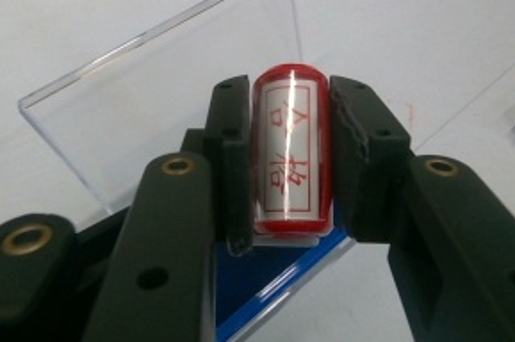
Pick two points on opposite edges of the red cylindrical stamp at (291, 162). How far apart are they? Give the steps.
Actual size ≈ 4.7 cm
Edge pixels: (289, 64), (294, 233)
Apparent size = √((294 - 289)² + (233 - 64)²) = 169 px
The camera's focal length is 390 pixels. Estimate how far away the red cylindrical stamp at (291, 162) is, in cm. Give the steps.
Depth = focal length × actual size / apparent size = 390 × 4.7 / 169 = 10.8 cm
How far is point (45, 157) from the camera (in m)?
0.235
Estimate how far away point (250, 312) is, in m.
0.191
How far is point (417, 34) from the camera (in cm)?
29.0
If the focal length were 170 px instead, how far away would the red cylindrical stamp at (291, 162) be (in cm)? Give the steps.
Depth = focal length × actual size / apparent size = 170 × 4.7 / 169 = 4.7 cm
